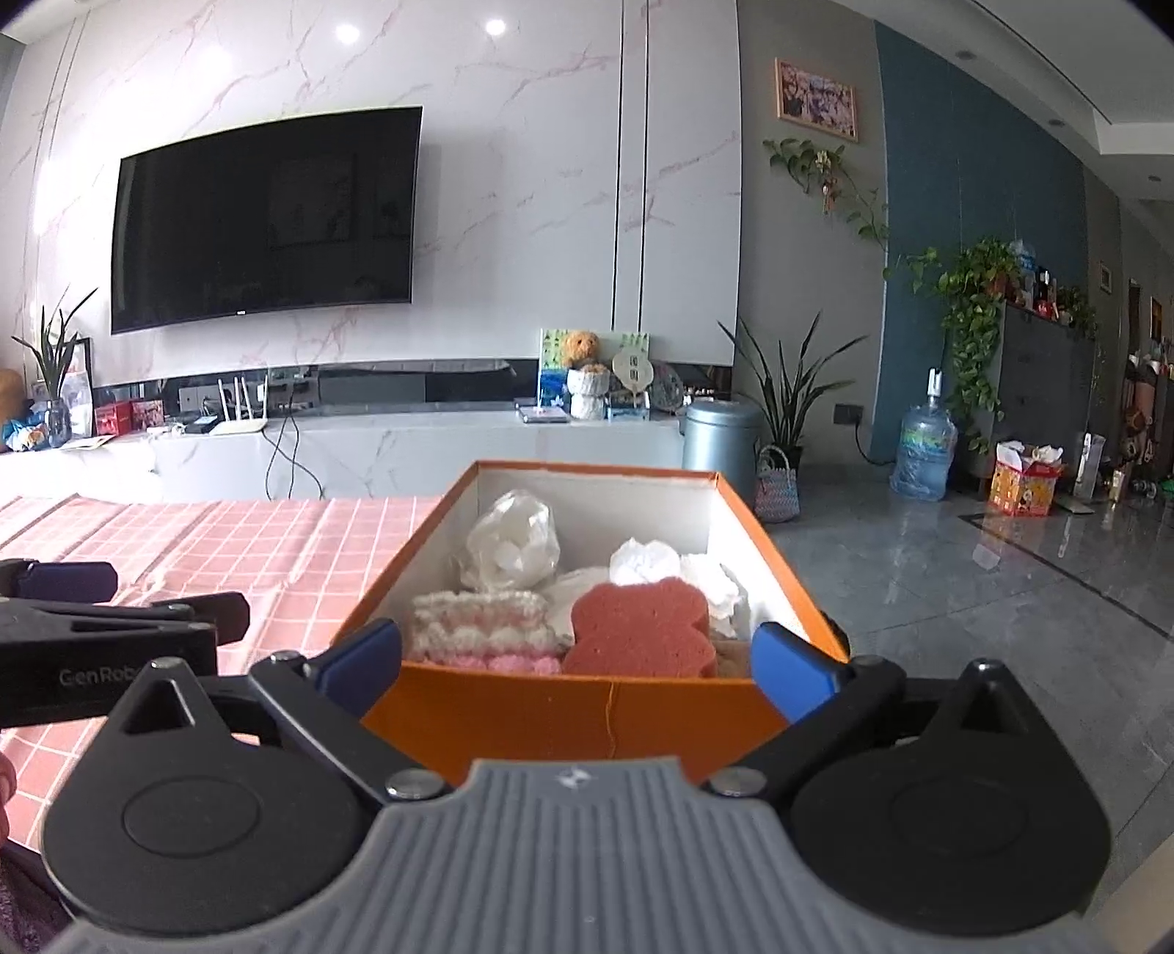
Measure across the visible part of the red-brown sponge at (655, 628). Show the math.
Real span ≈ 6.7 cm
Opposite edges: (573, 628), (707, 628)
Apparent span = 707 − 573 = 134 px
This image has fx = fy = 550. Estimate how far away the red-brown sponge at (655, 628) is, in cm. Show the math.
Distance from the camera = focal length × real span / apparent span = 550 × 6.7 / 134 = 27.5 cm
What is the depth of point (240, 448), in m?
1.504
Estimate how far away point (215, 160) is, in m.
1.315
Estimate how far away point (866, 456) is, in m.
2.259
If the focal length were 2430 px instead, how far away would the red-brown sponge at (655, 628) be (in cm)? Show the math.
Distance from the camera = focal length × real span / apparent span = 2430 × 6.7 / 134 = 121.5 cm
